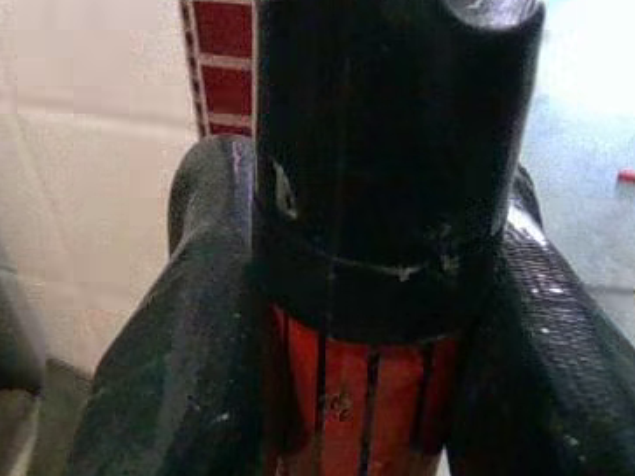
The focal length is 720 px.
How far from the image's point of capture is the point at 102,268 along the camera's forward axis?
28.98 inches

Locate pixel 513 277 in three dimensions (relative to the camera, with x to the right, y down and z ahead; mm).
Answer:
(18, 4, 68)

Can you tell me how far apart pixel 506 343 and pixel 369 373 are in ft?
0.043

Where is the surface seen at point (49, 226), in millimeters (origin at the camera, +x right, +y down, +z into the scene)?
(-268, -12, 714)

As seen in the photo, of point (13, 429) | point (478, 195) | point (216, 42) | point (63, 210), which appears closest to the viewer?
point (478, 195)

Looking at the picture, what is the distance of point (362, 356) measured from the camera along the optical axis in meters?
0.068

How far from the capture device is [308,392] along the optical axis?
0.241 ft

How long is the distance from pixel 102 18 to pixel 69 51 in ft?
0.167

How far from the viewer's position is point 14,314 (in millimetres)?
857

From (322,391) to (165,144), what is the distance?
1.727 ft

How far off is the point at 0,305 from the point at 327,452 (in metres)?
0.860

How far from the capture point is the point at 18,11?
532mm

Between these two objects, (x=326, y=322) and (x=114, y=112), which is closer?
(x=326, y=322)

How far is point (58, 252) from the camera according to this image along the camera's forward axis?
742mm

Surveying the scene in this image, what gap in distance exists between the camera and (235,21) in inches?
18.55

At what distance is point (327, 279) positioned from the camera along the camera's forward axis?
0.064 metres

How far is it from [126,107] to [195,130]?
61mm

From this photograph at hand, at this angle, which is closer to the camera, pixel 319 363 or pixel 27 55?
pixel 319 363

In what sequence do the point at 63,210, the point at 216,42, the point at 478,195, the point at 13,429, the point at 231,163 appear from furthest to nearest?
the point at 13,429, the point at 63,210, the point at 216,42, the point at 231,163, the point at 478,195

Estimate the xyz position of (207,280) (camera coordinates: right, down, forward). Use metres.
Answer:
(-0.010, 0.004, 0.066)

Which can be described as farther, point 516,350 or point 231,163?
point 231,163

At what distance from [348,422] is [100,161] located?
583 mm

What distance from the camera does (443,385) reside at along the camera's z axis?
0.236ft
